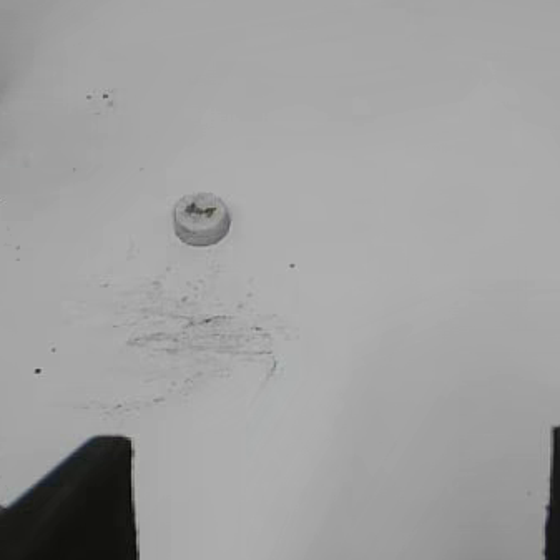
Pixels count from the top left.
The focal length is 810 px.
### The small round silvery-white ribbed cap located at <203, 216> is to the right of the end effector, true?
no

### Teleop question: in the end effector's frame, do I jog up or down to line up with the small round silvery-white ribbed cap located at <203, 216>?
down

